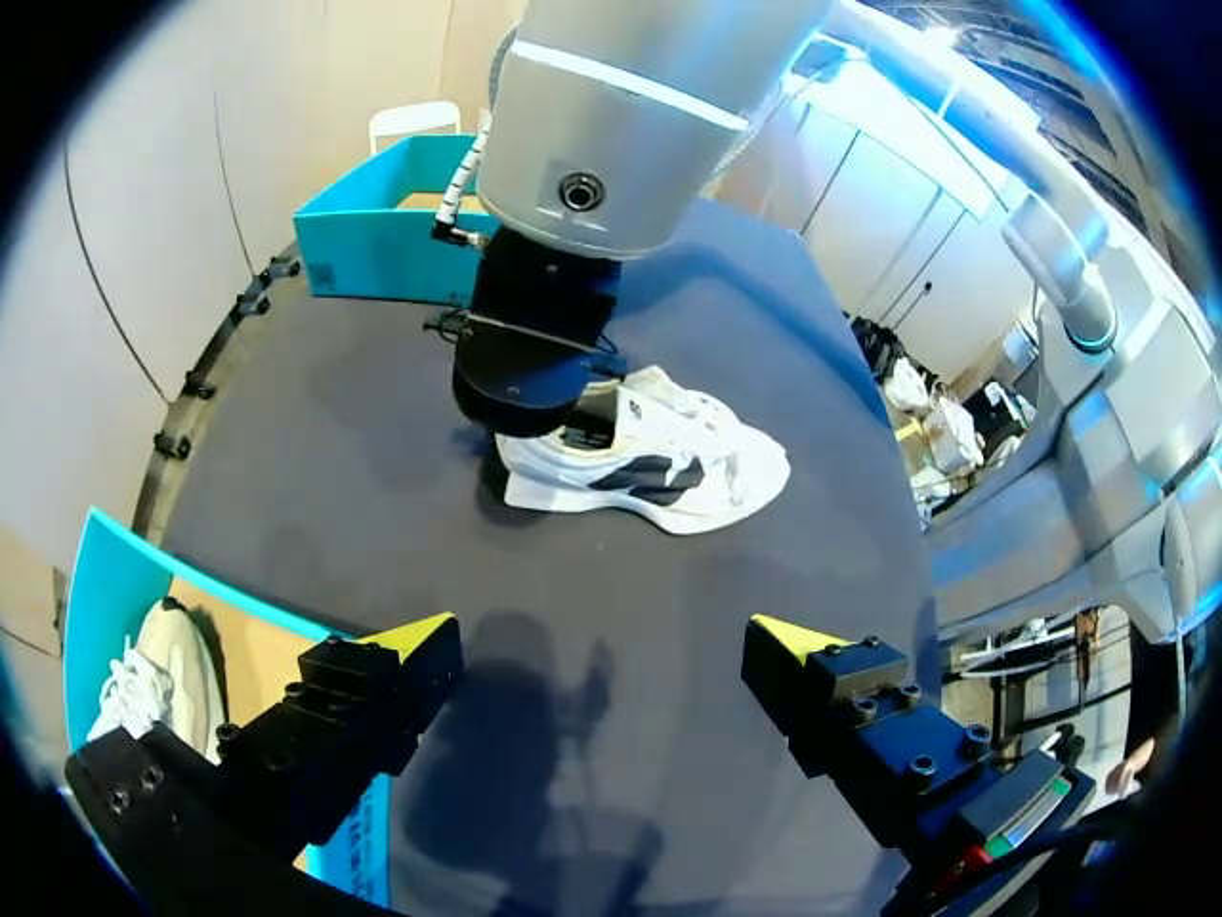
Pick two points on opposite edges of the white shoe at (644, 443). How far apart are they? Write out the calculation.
Physical size ≈ 13.0 cm
Endpoints: (633, 513), (658, 368)
Size in the image = √((658 − 633)² + (513 − 368)²) = 147 px
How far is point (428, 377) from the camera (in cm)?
40.6
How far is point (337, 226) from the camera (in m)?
0.34
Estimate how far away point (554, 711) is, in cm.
27.7
